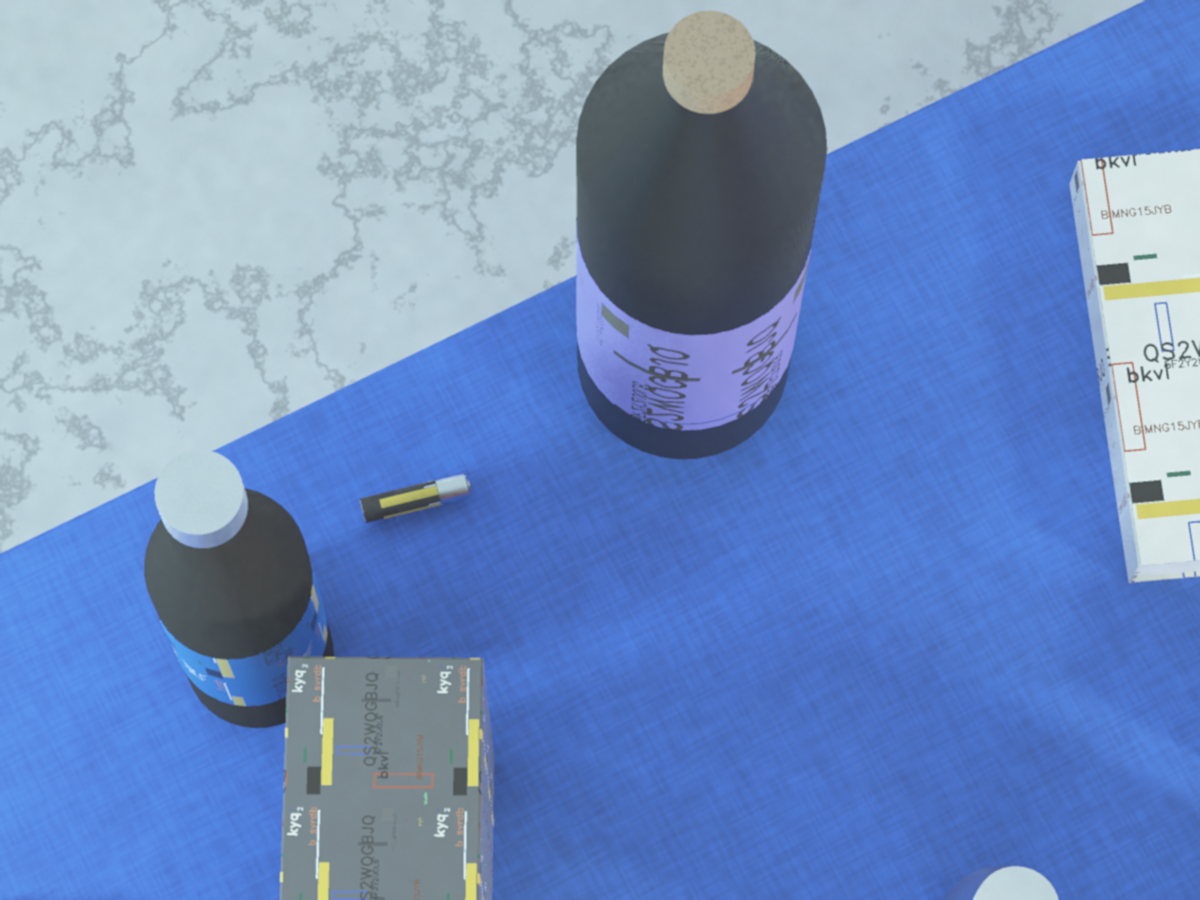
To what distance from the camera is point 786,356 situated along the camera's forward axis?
1.363 m

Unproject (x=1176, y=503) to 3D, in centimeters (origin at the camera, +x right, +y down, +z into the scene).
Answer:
(23.1, 2.1, 138.2)

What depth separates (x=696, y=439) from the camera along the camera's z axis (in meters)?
1.389

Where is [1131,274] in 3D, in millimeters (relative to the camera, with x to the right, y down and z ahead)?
(218, -72, 1411)

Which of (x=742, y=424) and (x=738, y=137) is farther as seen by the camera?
(x=742, y=424)

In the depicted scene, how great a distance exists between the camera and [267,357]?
227.6cm

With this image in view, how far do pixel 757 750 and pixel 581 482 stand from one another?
0.132 m

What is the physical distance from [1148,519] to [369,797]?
36.0 cm

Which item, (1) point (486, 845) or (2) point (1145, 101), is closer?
(1) point (486, 845)

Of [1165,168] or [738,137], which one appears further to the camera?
[1165,168]

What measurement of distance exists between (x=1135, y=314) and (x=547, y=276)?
92.6cm

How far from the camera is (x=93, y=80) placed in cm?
233.4

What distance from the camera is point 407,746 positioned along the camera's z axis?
1.210 m

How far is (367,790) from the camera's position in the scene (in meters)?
1.205

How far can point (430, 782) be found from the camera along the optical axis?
1.206 metres

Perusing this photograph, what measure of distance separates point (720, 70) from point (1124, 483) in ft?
1.120

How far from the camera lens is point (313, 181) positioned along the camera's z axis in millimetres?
2313
